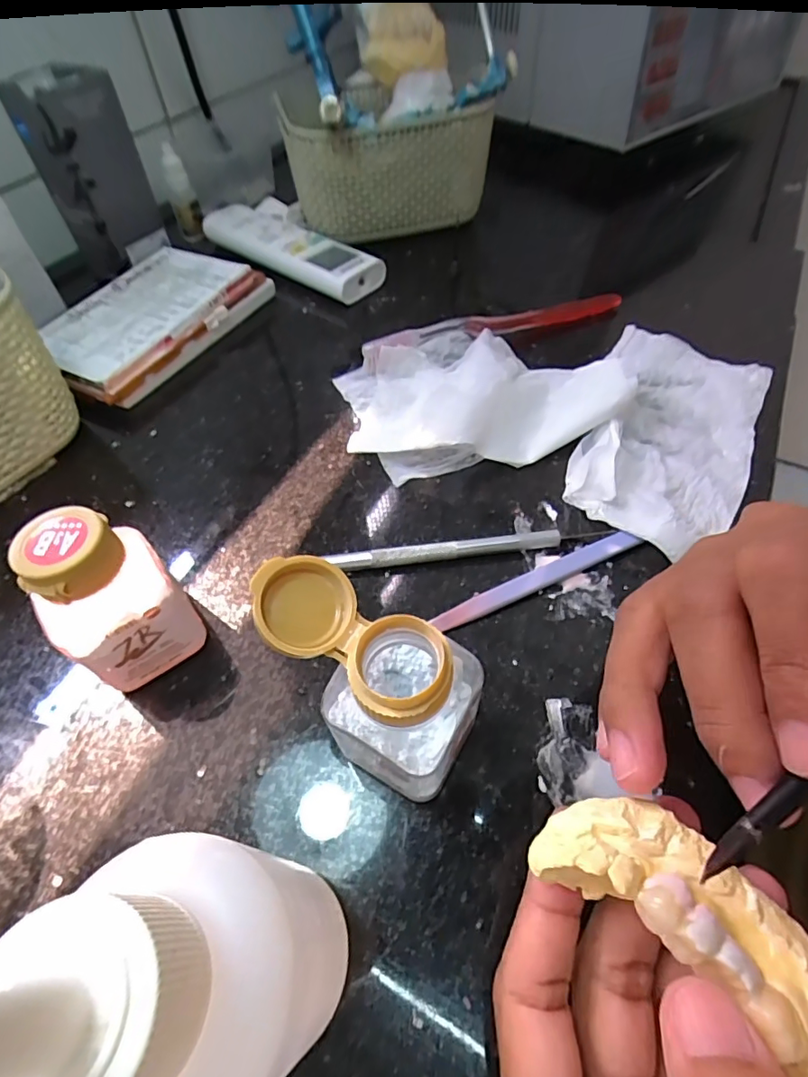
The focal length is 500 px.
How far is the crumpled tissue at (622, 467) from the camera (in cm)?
28.8
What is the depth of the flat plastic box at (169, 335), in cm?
35.2
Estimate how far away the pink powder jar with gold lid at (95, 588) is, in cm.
18.9
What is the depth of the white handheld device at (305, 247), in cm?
41.1
